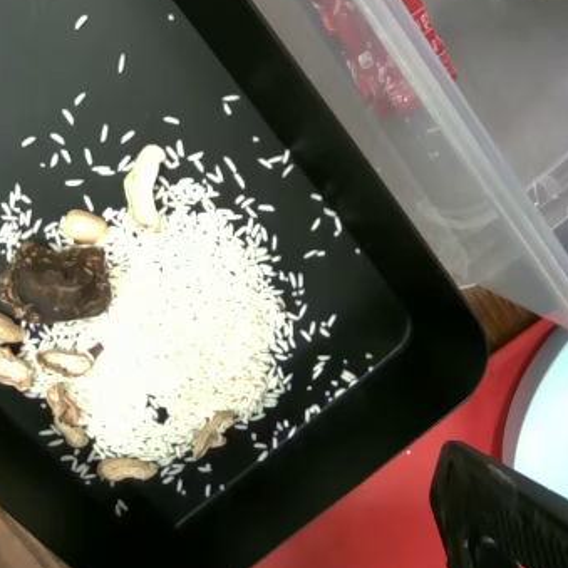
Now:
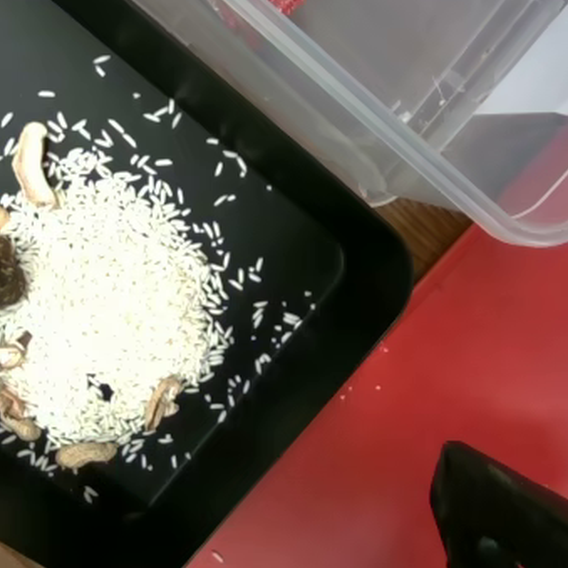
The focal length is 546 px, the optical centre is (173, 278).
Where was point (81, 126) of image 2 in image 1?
[197, 158]
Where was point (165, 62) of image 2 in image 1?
[293, 111]
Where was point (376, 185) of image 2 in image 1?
[459, 268]
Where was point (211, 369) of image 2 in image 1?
[264, 410]
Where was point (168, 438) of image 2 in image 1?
[207, 467]
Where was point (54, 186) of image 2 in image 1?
[159, 210]
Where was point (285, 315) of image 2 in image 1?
[343, 372]
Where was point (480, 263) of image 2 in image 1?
[530, 357]
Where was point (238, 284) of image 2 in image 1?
[308, 335]
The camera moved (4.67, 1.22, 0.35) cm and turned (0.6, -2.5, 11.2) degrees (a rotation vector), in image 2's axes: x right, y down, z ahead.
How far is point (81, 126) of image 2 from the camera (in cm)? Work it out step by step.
Match in image 1: (197, 158)
Lens distortion: small
Without the rotation = (197, 158) rotated by (-0.6, 2.5, -11.2) degrees = (197, 159)
Shift in x = 197 − 81 = 116 px
Pixels from centre = 197 − 173 = 24 px
Depth = (focal length × move right − pixels from centre × move ahead) / shift = (546 × 4.67 − 24 × 0.35) / 116 = (2549.82 − 8.4) / 116 = 2541.42 / 116 = 21.9 cm
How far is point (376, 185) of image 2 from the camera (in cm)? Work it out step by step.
Match in image 1: (459, 268)
Lens distortion: small
Without the rotation = (459, 268) rotated by (-0.6, 2.5, -11.2) degrees = (483, 214)
Shift in x = 483 − 376 = 107 px
Pixels from centre = 483 − 173 = 310 px
Depth = (focal length × move right − pixels from centre × move ahead) / shift = (546 × 4.67 − 310 × 0.35) / 107 = (2549.82 − 108.5) / 107 = 2441.32 / 107 = 22.8 cm
